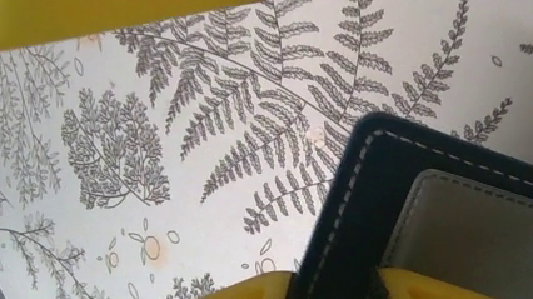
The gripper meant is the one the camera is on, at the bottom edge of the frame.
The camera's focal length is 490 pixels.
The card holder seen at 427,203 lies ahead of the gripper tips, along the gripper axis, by 0.8 cm.
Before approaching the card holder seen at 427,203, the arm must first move 1.8 cm to the right and 1.5 cm up.
